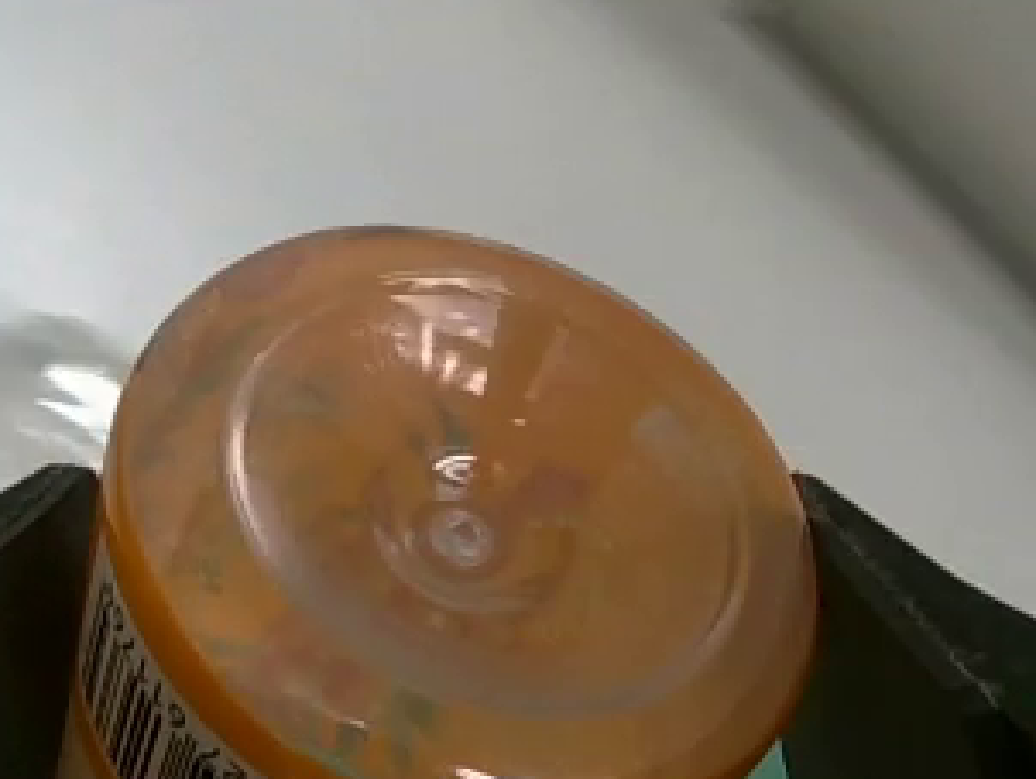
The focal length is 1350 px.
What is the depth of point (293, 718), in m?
0.09
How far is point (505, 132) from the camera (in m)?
0.55
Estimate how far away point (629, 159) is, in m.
0.58
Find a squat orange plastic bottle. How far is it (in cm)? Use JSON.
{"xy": [451, 585], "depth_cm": 10.6}
